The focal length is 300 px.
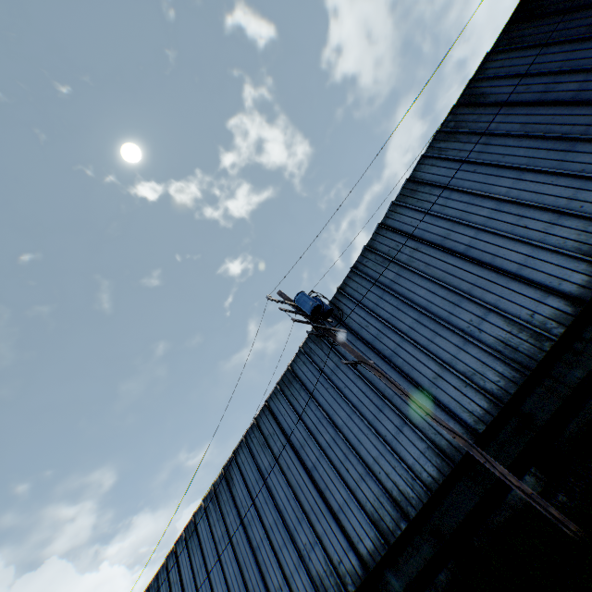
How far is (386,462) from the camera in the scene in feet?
42.1

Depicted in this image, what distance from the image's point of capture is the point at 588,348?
9.66 m

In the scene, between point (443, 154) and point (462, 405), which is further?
point (443, 154)

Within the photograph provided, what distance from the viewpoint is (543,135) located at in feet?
40.2

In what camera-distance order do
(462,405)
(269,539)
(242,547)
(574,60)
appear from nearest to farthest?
(462,405) < (574,60) < (269,539) < (242,547)

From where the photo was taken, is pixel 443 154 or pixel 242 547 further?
pixel 242 547

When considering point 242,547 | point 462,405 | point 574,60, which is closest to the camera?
point 462,405

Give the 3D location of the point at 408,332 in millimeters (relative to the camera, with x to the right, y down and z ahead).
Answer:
(5265, 1712, 13867)

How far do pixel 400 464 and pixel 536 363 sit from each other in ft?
21.3

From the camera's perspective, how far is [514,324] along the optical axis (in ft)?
36.4

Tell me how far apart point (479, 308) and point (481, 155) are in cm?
746

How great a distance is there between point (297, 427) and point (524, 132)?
17990mm

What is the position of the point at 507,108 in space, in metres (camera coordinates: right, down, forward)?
(9.82, -8.70, 13.75)

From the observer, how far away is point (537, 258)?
36.8 ft

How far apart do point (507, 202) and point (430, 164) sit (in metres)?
4.76

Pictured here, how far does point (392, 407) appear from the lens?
1322 centimetres

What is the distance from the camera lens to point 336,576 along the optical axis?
41.9 ft

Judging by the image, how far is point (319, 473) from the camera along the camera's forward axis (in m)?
14.9

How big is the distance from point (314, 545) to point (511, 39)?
86.5 feet

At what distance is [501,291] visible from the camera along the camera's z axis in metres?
11.7

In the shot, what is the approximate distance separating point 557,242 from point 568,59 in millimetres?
8422

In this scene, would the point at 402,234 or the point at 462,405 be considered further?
the point at 402,234

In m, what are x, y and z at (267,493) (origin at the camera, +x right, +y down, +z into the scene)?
(-1.60, 11.19, 16.77)
